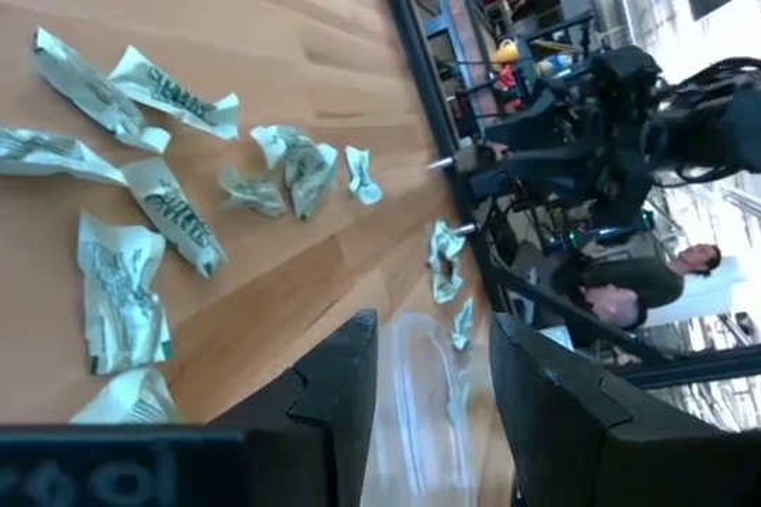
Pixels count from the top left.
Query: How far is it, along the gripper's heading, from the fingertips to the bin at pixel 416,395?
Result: 23.1 centimeters
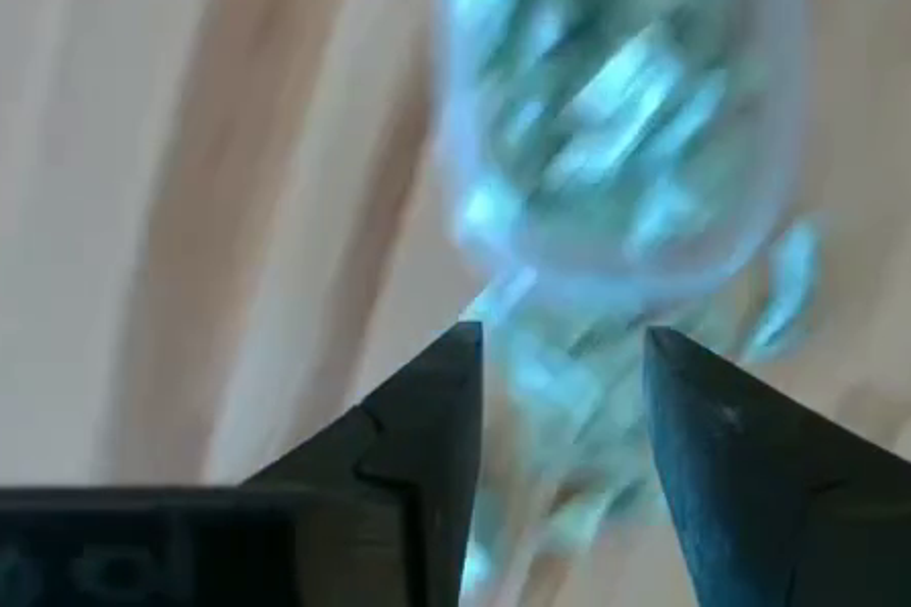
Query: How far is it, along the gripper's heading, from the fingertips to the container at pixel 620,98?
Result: 14.2 centimeters
